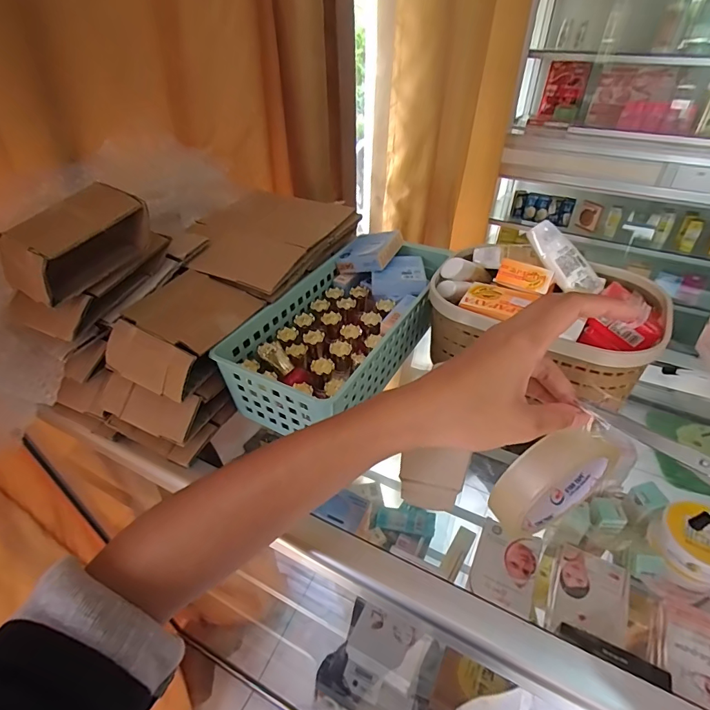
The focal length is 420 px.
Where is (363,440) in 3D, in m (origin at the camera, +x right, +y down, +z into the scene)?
(0.005, 0.049, 0.239)

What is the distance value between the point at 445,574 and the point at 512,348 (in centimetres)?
60.0

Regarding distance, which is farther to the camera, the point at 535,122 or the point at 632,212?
the point at 632,212

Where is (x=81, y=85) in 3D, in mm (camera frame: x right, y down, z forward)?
(-346, -341, 528)

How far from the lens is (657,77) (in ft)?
4.880

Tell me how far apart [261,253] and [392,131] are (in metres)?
0.591

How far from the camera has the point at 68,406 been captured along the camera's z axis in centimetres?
41.2

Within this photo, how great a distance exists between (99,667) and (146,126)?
654 mm

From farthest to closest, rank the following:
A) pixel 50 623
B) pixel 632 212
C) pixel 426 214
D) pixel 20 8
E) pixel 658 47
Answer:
pixel 632 212, pixel 658 47, pixel 426 214, pixel 20 8, pixel 50 623

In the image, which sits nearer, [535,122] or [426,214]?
[426,214]

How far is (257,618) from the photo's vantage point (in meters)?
1.113

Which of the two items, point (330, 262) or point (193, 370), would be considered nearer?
point (193, 370)

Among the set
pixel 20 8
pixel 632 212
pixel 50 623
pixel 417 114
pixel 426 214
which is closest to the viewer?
pixel 50 623

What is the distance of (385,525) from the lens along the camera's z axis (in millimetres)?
778

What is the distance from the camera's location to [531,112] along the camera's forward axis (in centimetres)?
167.7

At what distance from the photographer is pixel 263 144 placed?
689mm

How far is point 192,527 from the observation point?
25.0 centimetres

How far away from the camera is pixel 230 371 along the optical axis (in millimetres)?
384

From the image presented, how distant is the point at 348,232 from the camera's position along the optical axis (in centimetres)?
54.1

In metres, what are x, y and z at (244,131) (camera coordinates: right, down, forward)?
(-0.175, -0.355, 0.663)

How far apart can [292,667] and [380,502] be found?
0.623 meters

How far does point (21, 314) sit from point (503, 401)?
0.454 meters

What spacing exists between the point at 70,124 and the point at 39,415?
1.205 ft
